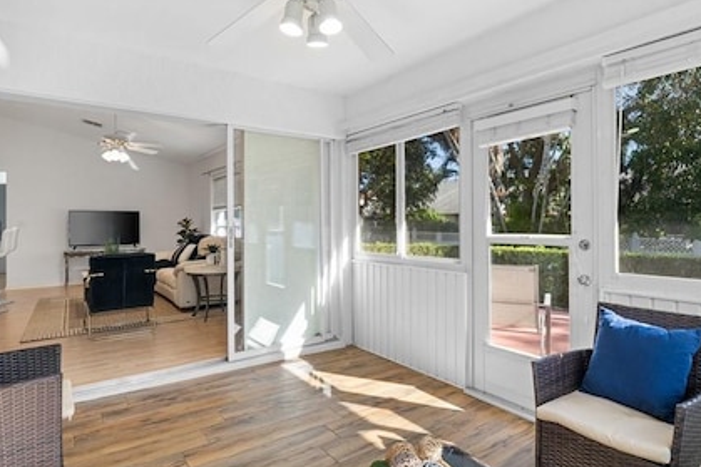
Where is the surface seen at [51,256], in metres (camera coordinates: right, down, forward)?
(-5.39, 0.43, 8.38)

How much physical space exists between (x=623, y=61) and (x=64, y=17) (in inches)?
132

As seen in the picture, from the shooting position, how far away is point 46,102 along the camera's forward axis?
10.8 feet

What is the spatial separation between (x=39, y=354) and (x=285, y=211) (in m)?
2.25

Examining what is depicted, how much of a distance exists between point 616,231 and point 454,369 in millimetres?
1605

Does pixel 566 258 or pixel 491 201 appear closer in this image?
pixel 566 258

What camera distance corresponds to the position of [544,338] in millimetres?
2706

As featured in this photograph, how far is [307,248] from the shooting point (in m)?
4.36

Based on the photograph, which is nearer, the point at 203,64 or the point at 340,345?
the point at 203,64

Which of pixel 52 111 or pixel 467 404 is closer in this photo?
pixel 467 404

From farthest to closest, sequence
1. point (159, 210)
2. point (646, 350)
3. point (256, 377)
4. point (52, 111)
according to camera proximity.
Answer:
1. point (159, 210)
2. point (52, 111)
3. point (256, 377)
4. point (646, 350)

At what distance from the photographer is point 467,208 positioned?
10.6 ft

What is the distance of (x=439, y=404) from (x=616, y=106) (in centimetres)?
217

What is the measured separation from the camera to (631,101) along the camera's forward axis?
2187 millimetres

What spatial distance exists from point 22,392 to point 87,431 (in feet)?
3.67

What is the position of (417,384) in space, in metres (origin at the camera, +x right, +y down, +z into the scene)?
(0.54, 1.17, 3.35)

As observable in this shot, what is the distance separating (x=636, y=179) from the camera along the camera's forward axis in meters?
2.19

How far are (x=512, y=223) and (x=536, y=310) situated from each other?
600 mm

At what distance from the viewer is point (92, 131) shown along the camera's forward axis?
802cm

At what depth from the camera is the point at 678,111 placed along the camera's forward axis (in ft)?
6.65

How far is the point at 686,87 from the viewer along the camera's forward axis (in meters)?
1.99

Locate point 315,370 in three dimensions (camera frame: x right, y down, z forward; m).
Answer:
(-0.28, 1.17, 3.74)

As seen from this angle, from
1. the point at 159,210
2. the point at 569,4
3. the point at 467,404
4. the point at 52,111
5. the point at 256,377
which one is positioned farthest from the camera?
the point at 159,210
